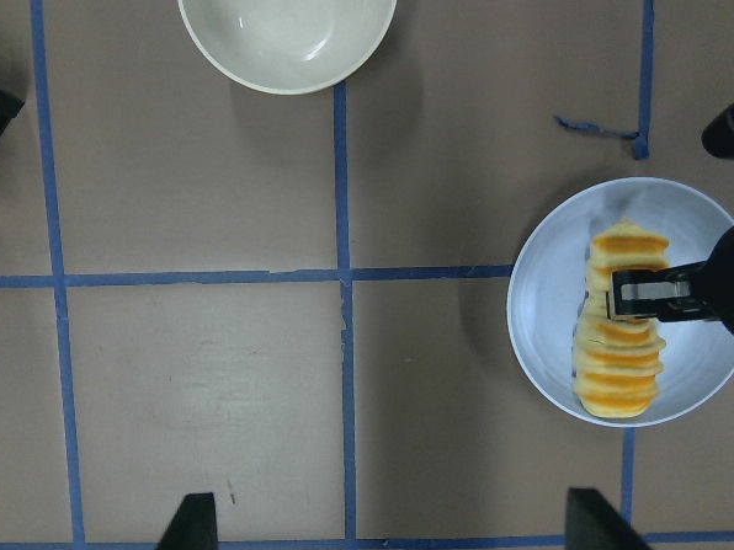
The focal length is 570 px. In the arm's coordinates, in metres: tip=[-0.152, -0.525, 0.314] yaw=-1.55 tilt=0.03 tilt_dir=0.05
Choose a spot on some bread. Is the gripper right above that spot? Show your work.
Bread: pixel (617, 363)
Spot straight below the gripper: (361, 335)
Offset right in the picture ≈ 0.194 m
Offset up in the picture ≈ -0.019 m
Picture right, in the arm's axes = (cos(yaw), sin(yaw)) = (cos(-1.55), sin(-1.55)) = (0.021, -1.000)
Picture up, in the arm's axes = (-sin(yaw), cos(yaw)) = (1.000, 0.021)
Move = offset right × picture right + offset up × picture up = 0.194 × (0.021, -1.000) + (-0.019) × (1.000, 0.021) = (-0.015, -0.194) m
Target = tip + move = (-0.152, -0.525) + (-0.015, -0.194) = (-0.167, -0.719) m
Distance to move = √((-0.015)² + (-0.194)²) = 0.195 m
Lined up (within 0.02 m)? 0.195 ≥ 0.02, so no
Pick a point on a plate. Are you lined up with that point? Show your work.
Plate: pixel (546, 292)
Spot straight below the gripper: (361, 335)
Offset right in the picture ≈ 0.153 m
Offset up in the picture ≈ 0.034 m
Picture right, in the arm's axes = (cos(yaw), sin(yaw)) = (cos(-1.55), sin(-1.55)) = (0.021, -1.000)
Picture up, in the arm's axes = (-sin(yaw), cos(yaw)) = (1.000, 0.021)
Move = offset right × picture right + offset up × picture up = 0.153 × (0.021, -1.000) + 0.034 × (1.000, 0.021) = (0.037, -0.152) m
Target = tip + move = (-0.152, -0.525) + (0.037, -0.152) = (-0.115, -0.677) m
Distance to move = √(0.037² + (-0.152)²) = 0.156 m
Lined up (within 0.02 m)? 0.156 ≥ 0.02, so no
